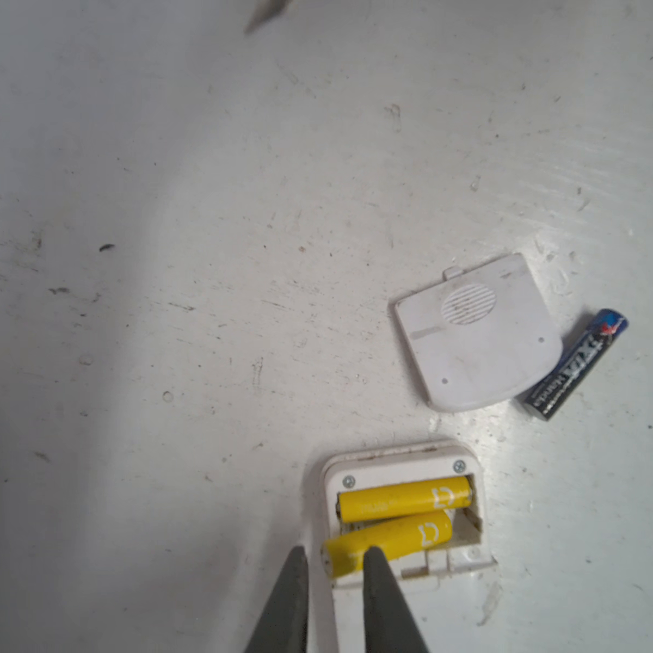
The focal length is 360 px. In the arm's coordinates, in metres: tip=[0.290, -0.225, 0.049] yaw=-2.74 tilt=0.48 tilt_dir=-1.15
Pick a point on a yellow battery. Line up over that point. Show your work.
Yellow battery: pixel (417, 497)
Spot straight below the gripper: (323, 558)
Gap right in the image ≈ 0.029 m
Gap up in the image ≈ 0.009 m
Image right, in the arm's axes = (cos(yaw), sin(yaw)) = (cos(-2.74), sin(-2.74)) = (-0.920, -0.391)
Image up, in the arm's axes = (-sin(yaw), cos(yaw)) = (0.391, -0.920)
Move = gap right · image right + gap up · image up = 0.029 · (-0.920, -0.391) + 0.009 · (0.391, -0.920) = (-0.023, -0.020) m
Goal = tip + move = (0.290, -0.225) + (-0.023, -0.020) = (0.267, -0.245) m
Length of the move = √((-0.023)² + (-0.020)²) = 0.030 m
Lined up before moving (within 0.02 m)? 0.030 ≥ 0.02, so no
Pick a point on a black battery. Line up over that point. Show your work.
Black battery: pixel (552, 390)
Spot straight below the gripper: (323, 558)
Gap right in the image ≈ 0.076 m
Gap up in the image ≈ 0.039 m
Image right, in the arm's axes = (cos(yaw), sin(yaw)) = (cos(-2.74), sin(-2.74)) = (-0.920, -0.391)
Image up, in the arm's axes = (-sin(yaw), cos(yaw)) = (0.391, -0.920)
Move = gap right · image right + gap up · image up = 0.076 · (-0.920, -0.391) + 0.039 · (0.391, -0.920) = (-0.055, -0.066) m
Goal = tip + move = (0.290, -0.225) + (-0.055, -0.066) = (0.235, -0.291) m
Length of the move = √((-0.055)² + (-0.066)²) = 0.086 m
Lined up before moving (within 0.02 m)? 0.086 ≥ 0.02, so no
